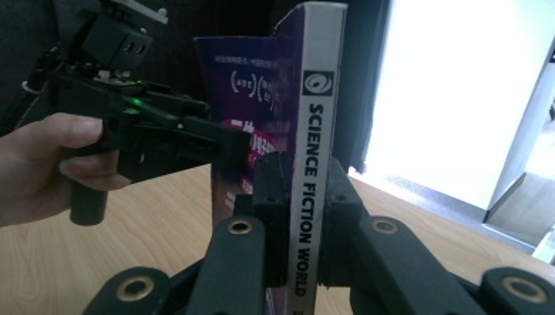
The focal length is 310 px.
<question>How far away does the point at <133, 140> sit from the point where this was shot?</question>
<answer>16.7 centimeters.</answer>
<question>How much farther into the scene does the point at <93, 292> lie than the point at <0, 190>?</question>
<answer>11.1 centimeters.</answer>
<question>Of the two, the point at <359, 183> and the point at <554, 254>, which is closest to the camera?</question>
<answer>The point at <359, 183>.</answer>
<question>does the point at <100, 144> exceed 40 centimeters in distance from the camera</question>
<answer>Nope.</answer>
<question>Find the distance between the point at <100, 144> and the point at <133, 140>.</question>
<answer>5.0 centimeters.</answer>
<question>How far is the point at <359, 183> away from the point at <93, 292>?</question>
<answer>44.3 centimeters.</answer>
